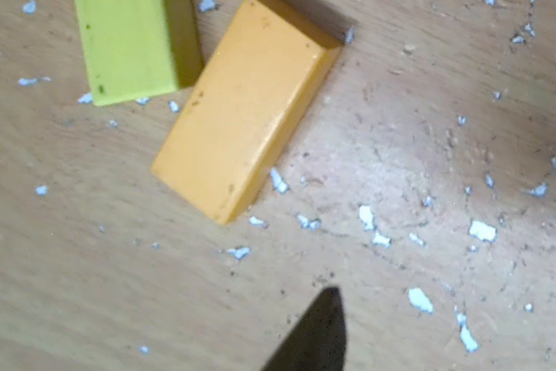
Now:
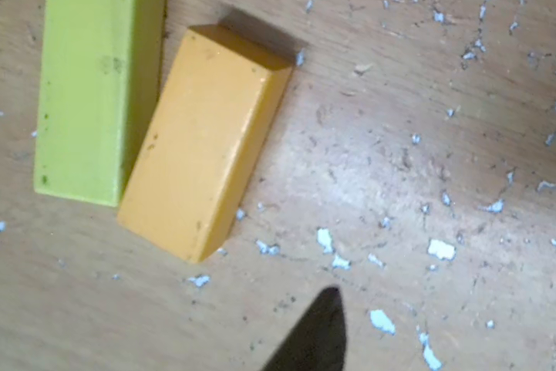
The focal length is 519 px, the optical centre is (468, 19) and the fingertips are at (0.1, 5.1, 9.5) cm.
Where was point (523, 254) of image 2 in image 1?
out of view
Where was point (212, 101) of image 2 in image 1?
[261, 68]
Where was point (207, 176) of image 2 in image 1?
[247, 141]
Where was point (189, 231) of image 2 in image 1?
[221, 193]
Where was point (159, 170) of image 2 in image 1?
[200, 129]
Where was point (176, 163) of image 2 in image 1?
[218, 126]
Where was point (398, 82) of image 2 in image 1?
[446, 63]
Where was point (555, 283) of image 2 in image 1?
out of view
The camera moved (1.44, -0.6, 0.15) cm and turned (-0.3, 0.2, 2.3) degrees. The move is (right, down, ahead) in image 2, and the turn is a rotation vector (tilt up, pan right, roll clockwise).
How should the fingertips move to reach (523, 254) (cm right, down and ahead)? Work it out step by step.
Same point in image 1: out of view, so can't triangulate
Estimated depth ~ 15.6 cm
Right of the camera ~ 1.7 cm
Down from the camera ~ 6.6 cm
From the fingertips = (right, down, depth) - fingertips = (1.7, 6.6, 15.6) - (0.1, 5.1, 9.5) = (1.6, 1.5, 6.1) cm
Between the fingers? no
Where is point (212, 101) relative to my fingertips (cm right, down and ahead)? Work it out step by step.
Same point in image 1: (261, 68)
Lens distortion: small
With the camera's turn undone = (261, 68) rotated by (0.3, -0.2, -2.3) degrees = (261, 74)
Shift in x = 261 - 212 = 49 px
Pixels from centre = 261 - 468 = -207 px
Depth = (focal length * move right - pixels from centre * move ahead) / shift = (519 * 1.44 - (-207) * 0.15) / 49 = (747.36 - (-31.05)) / 49 = 778.41 / 49 = 15.9 cm
Right of the camera ~ -7.9 cm
Down from the camera ~ 2.3 cm
From the fingertips = (right, down, depth) - fingertips = (-7.9, 2.3, 15.9) - (0.1, 5.1, 9.5) = (-8.0, -2.8, 6.4) cm
Between the fingers? no
